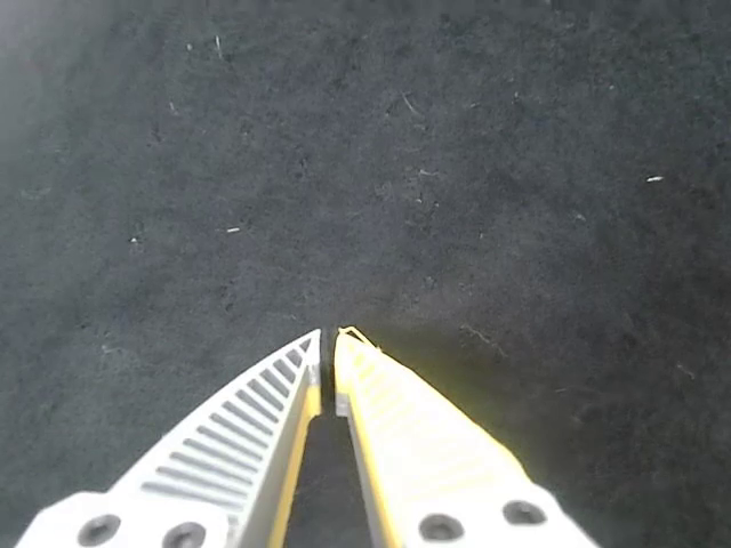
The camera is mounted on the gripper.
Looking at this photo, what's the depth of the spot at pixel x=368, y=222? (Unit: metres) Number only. 0.142
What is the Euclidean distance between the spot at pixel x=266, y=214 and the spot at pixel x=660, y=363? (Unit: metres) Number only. 0.114
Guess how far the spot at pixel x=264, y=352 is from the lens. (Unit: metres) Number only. 0.141
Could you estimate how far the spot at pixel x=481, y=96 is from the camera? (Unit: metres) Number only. 0.142
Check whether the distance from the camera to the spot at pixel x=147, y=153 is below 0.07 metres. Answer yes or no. no
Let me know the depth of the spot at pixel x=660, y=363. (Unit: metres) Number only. 0.141
